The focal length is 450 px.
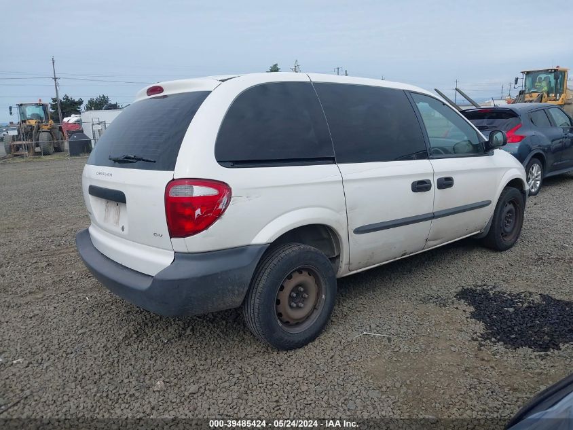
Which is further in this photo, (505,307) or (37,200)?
(37,200)

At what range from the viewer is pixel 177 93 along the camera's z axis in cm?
309

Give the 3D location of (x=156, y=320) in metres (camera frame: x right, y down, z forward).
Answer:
(-1.01, 0.82, 3.51)

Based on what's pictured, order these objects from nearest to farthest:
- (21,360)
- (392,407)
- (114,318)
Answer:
1. (392,407)
2. (21,360)
3. (114,318)

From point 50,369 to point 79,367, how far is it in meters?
0.18

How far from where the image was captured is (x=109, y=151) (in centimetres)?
325

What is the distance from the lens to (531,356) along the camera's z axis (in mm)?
2901

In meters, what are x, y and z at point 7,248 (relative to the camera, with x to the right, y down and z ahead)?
(-3.38, 0.41, 5.47)

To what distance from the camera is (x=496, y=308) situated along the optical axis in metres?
3.56

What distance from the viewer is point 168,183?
8.38 ft

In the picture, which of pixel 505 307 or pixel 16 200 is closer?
pixel 505 307

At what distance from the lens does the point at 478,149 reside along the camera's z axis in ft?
14.6

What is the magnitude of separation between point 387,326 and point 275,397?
44.6 inches

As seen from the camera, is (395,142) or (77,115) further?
(77,115)

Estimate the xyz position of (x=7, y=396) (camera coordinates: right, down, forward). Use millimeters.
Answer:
(-1625, 1057, 2632)

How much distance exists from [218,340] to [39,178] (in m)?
12.6

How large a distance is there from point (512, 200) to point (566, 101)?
15860mm

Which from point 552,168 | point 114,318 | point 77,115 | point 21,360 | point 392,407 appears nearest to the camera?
point 392,407

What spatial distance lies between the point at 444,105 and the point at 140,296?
10.9 ft

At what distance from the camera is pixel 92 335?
10.8 ft

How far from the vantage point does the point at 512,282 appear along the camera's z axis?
4073 mm

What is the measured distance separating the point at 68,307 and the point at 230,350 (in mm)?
1598

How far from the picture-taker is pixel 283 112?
9.91 ft
